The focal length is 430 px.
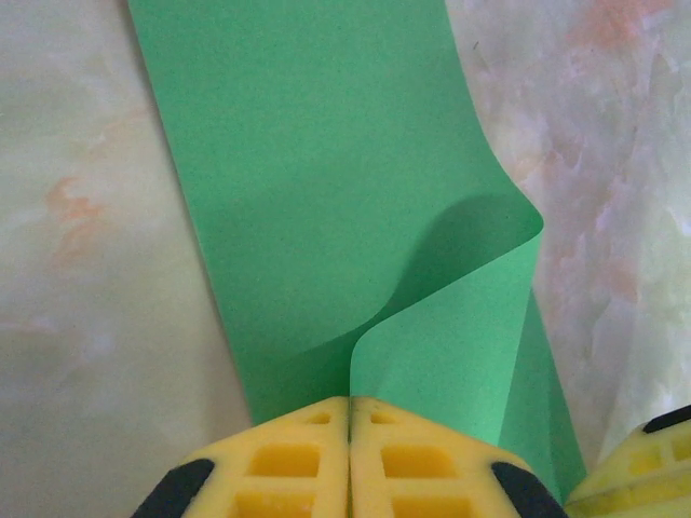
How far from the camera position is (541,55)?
0.16 metres

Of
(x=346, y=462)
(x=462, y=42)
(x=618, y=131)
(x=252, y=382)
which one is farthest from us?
(x=618, y=131)

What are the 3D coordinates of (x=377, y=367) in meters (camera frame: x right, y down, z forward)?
(0.008, 0.026, 0.103)

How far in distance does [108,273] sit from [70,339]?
13 mm

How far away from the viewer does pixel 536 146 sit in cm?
15.3

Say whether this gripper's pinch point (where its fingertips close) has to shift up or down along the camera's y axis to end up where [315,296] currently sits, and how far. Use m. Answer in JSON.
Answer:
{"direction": "up", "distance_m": 0.021}

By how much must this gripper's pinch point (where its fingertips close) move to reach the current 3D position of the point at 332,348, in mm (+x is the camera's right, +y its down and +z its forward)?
(-4, -9, 3)

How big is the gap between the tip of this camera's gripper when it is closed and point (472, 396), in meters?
0.04

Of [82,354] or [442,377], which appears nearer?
[82,354]

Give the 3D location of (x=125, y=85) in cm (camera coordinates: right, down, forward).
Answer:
(-4.4, -3.5, 8.4)

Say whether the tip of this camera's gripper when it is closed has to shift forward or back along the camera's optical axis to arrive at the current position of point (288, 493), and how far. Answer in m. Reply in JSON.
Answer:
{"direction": "back", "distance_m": 0.038}

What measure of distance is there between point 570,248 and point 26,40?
0.540ft

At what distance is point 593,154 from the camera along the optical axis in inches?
6.81

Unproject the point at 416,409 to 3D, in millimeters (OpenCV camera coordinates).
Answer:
(18, 38, 107)

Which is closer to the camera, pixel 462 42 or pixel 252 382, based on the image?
pixel 252 382

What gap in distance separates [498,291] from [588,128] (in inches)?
3.76

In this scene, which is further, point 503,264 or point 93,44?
point 503,264

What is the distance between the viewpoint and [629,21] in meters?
0.21

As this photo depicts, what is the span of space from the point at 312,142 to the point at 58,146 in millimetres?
52

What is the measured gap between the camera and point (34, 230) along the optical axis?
0.239 feet

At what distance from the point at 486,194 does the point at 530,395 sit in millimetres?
64

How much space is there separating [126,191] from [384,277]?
2.42 inches

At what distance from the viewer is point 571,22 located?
0.18 metres

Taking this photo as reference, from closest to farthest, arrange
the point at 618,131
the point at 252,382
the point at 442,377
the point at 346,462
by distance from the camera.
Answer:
the point at 346,462
the point at 252,382
the point at 442,377
the point at 618,131

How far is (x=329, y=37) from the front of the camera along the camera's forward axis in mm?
111

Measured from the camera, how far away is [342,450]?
0.07 metres

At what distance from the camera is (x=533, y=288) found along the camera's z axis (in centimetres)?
14.0
